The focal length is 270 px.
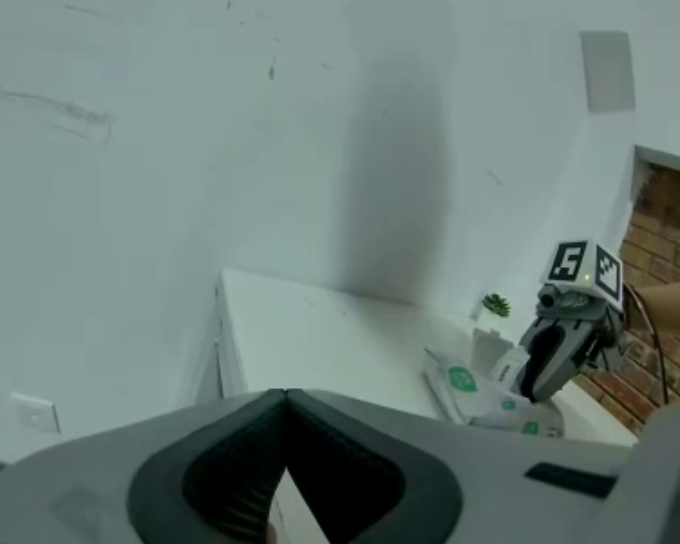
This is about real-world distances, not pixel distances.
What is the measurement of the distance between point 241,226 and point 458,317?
52.3cm

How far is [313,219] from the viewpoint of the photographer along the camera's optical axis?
0.369m

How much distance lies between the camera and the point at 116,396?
0.324 meters

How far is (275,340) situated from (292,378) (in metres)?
0.050

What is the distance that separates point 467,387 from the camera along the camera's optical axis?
256 mm

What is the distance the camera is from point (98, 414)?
318 mm

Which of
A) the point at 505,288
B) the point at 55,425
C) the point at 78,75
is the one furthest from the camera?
the point at 505,288

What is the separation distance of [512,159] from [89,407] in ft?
3.013

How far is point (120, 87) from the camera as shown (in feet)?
0.623

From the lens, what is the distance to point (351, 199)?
15.12 inches

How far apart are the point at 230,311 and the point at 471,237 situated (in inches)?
19.18

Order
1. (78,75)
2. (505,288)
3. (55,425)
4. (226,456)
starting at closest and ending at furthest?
(226,456) < (78,75) < (55,425) < (505,288)

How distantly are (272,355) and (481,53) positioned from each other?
56.8 cm

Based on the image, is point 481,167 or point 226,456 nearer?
point 226,456

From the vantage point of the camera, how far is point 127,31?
167mm

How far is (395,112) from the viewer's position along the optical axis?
0.359m

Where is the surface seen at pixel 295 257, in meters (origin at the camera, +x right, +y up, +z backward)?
(-0.061, 0.020, -0.379)

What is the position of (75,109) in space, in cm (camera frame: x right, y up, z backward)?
(-26.7, 17.4, -17.3)

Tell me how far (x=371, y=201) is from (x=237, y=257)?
20.9cm

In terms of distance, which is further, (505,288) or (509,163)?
(505,288)

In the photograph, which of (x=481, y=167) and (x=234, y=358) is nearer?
(x=234, y=358)

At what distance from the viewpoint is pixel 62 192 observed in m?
0.197

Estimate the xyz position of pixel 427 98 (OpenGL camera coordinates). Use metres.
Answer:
(0.142, 0.258, -0.374)
